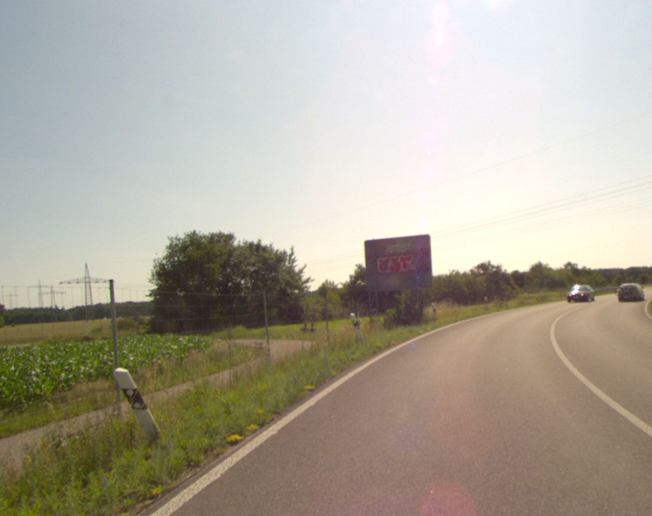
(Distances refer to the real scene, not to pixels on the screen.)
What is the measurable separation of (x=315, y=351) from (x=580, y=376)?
688 centimetres

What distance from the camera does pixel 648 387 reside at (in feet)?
25.5

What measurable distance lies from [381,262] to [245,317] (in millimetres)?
25934

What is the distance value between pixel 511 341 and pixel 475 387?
7.51 meters

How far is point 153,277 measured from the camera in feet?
153

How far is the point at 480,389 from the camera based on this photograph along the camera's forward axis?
848cm

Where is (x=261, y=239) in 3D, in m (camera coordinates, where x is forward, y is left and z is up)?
(54.62, 5.91, 1.80)

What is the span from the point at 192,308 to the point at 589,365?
38.3 meters

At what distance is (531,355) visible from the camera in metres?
12.3

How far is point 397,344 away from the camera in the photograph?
50.7 ft

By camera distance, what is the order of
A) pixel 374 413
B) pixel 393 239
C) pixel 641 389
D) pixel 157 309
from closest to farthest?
pixel 374 413 < pixel 641 389 < pixel 393 239 < pixel 157 309

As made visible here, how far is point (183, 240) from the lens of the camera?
48.9 meters

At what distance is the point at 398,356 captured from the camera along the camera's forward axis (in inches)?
521

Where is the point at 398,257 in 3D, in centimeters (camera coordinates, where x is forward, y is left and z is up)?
(2613, -377, 6)

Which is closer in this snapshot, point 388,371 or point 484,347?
point 388,371

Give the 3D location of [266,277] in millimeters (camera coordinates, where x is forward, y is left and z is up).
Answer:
(49699, 4970, -1892)

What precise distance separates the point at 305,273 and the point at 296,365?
47843 millimetres

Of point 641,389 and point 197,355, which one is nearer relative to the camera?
point 641,389

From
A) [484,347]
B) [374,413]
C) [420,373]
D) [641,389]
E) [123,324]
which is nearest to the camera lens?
[374,413]

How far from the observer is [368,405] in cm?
763

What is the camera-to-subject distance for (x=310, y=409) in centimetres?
756

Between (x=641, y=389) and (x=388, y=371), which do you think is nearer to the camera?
(x=641, y=389)

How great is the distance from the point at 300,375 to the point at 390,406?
97.8 inches
